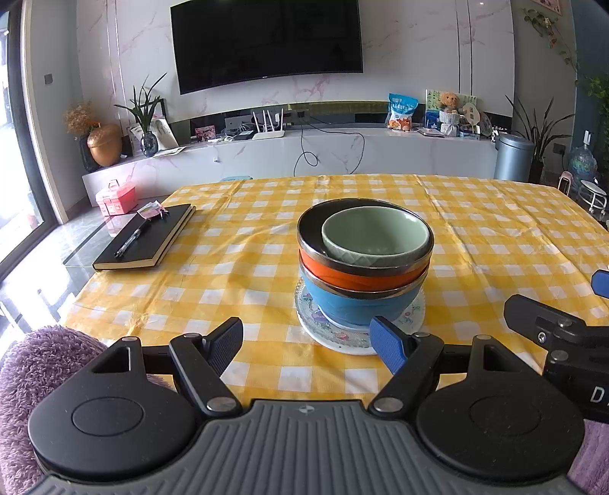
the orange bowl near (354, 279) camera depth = 206 millimetres
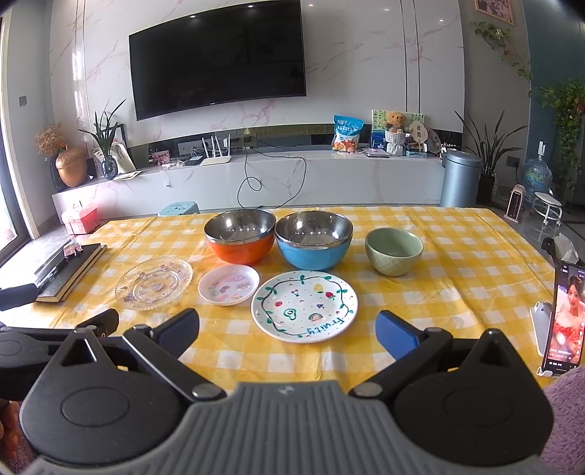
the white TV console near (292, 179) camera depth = 1553 millimetres
